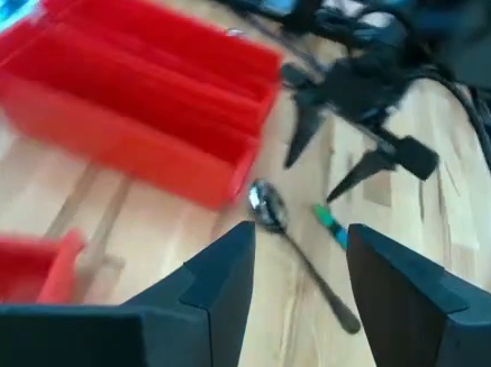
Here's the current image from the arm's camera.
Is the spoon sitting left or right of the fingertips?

Left

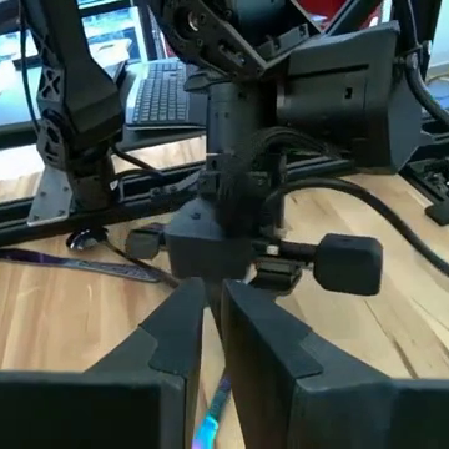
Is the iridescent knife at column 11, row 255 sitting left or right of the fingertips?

Left

